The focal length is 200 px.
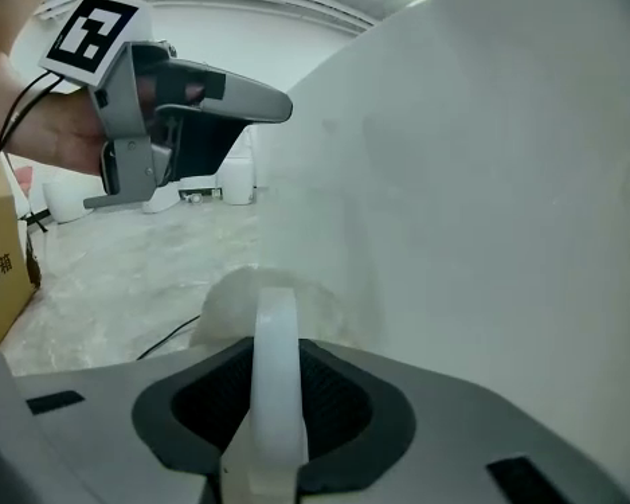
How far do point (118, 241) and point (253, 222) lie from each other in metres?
0.949

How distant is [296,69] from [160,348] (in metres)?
3.300

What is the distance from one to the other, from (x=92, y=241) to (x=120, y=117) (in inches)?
58.96

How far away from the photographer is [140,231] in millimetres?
1092

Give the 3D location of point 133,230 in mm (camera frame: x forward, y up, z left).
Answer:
(1087, 144, 1273)

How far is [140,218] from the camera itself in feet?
4.406

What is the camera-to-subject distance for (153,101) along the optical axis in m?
0.097

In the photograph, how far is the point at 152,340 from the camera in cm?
42.5

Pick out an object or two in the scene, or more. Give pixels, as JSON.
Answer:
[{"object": "bathtub", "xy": [517, 172]}]

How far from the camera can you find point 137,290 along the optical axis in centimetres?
58.1

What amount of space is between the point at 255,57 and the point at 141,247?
272.7cm

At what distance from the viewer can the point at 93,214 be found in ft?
4.361

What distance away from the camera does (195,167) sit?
0.542ft

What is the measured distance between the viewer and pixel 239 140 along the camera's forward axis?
2109 mm

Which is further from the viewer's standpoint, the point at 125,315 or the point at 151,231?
the point at 151,231

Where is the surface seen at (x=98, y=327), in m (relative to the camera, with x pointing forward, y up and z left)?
(0.389, -0.246, 0.641)
